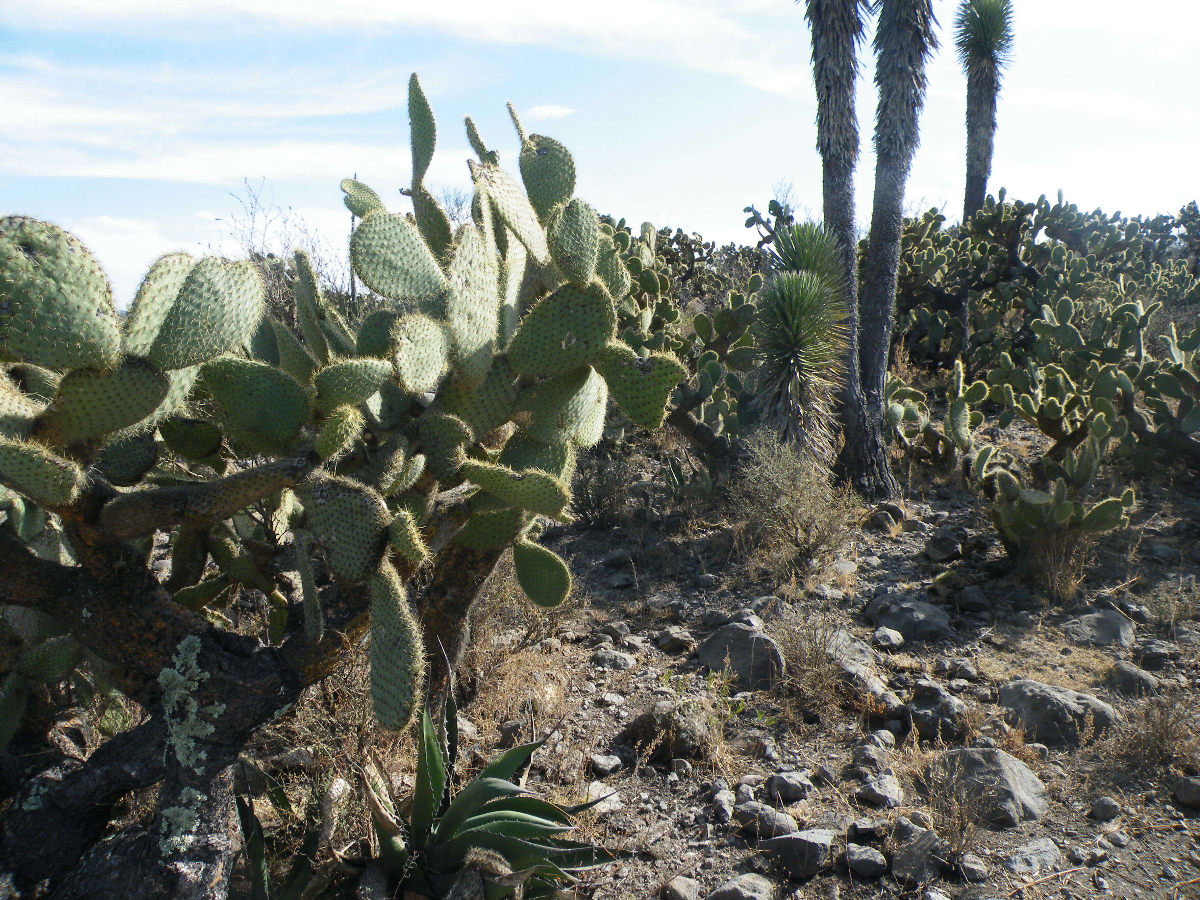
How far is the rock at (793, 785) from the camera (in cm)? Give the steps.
Opposite edges: (766, 787), (814, 787)
True span ≈ 19.2 cm
Span in the image = 814 - 766 = 48 px
Focal length ≈ 770 px
Distance from the camera = focal length * true span / span in the image = 770 * 19.2 / 48 = 308.0 cm
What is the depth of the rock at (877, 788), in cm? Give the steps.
Opposite edges: (856, 792), (903, 792)
True span ≈ 18.2 cm
Span in the image = 903 - 856 = 47 px
Distance from the camera = focal length * true span / span in the image = 770 * 18.2 / 47 = 298.2 cm
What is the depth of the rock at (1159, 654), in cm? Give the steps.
Opposite edges: (1132, 653), (1181, 653)
True span ≈ 25.7 cm
Span in the image = 1181 - 1132 = 49 px
Distance from the camera = focal length * true span / span in the image = 770 * 25.7 / 49 = 403.9 cm
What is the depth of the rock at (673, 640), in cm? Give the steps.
Opposite edges: (655, 641), (697, 641)
True span ≈ 24.8 cm
Span in the image = 697 - 655 = 42 px
Distance from the camera = focal length * true span / span in the image = 770 * 24.8 / 42 = 454.7 cm
